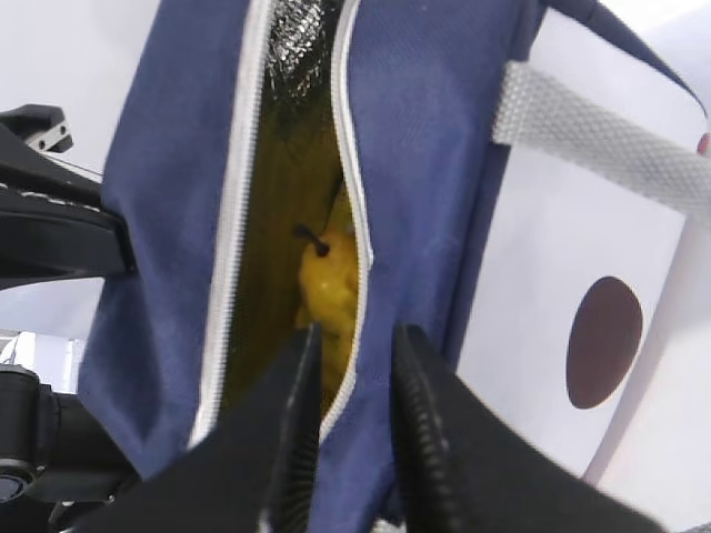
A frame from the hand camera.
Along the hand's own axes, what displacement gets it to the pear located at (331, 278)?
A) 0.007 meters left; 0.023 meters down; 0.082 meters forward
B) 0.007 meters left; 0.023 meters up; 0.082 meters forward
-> A)
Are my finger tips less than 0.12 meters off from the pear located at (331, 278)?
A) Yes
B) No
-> A)
